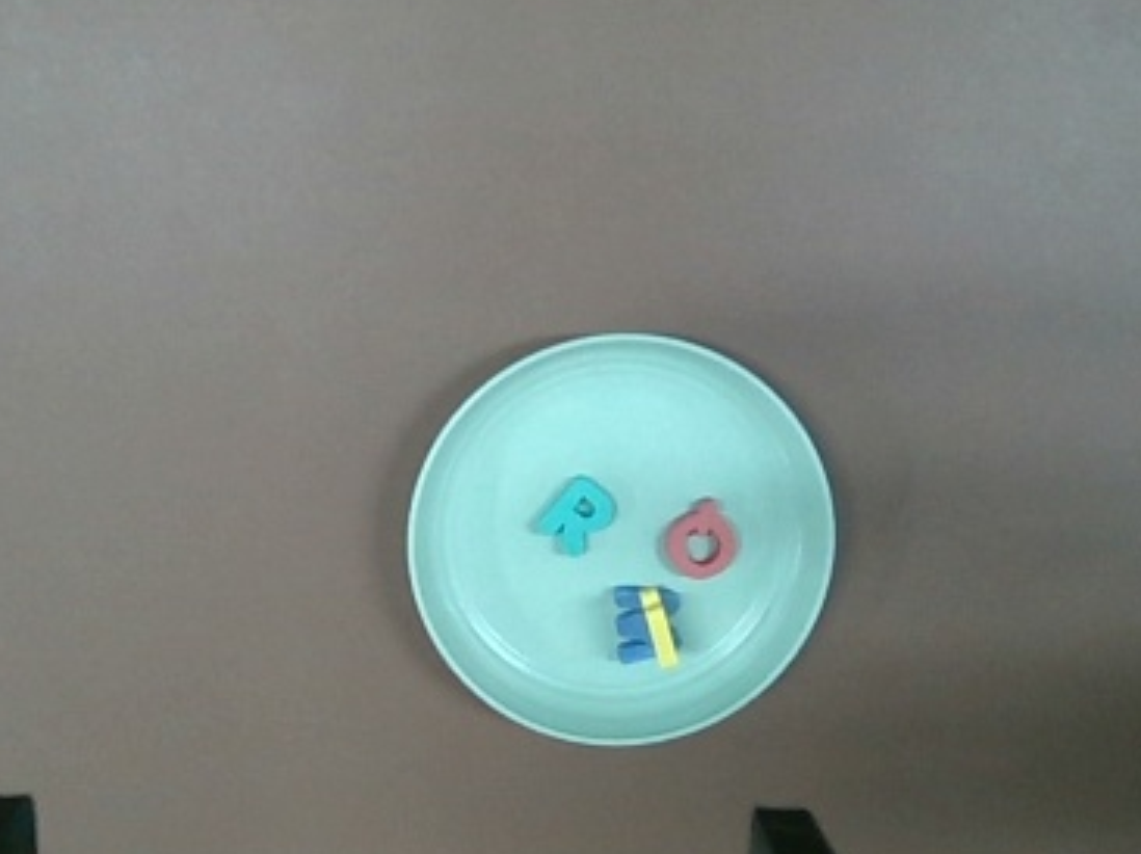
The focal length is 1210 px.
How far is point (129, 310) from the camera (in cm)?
56.9
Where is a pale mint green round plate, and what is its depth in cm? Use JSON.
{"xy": [653, 416], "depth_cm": 57.4}
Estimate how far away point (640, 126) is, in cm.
55.5
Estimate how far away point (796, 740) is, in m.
0.607
